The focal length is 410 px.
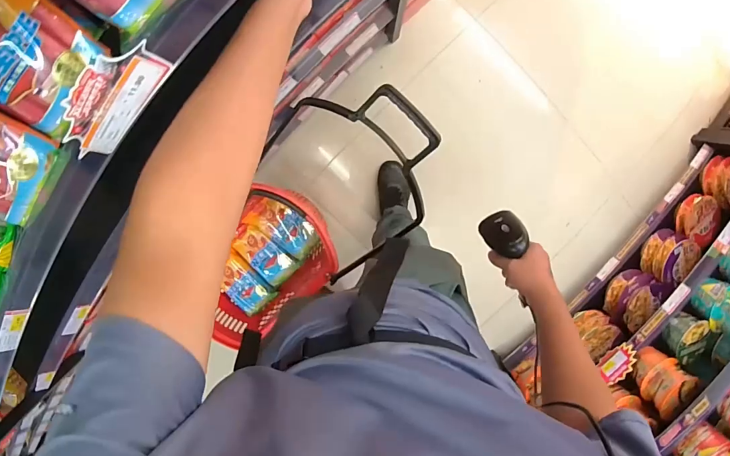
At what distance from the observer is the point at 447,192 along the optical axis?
135.1 cm

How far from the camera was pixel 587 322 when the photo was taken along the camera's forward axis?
1.178 metres

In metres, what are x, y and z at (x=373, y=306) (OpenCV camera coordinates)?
(0.008, 0.082, 0.421)

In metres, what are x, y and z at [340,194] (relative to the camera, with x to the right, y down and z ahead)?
(-0.075, -0.104, 1.277)

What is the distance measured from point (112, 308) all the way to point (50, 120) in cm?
15.7

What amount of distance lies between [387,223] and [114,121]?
0.968m

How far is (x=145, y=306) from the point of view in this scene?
0.247 m

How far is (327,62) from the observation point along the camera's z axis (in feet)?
2.790

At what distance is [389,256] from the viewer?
0.511 meters

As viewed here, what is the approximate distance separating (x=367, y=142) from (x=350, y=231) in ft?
0.909

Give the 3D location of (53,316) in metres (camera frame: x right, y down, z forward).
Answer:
(-0.435, 0.128, 0.441)

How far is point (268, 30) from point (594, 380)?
515 mm

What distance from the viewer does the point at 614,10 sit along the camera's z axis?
125.4 centimetres

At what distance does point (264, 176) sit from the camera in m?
1.219

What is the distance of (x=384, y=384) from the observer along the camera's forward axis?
322 mm

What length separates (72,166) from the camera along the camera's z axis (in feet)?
0.957
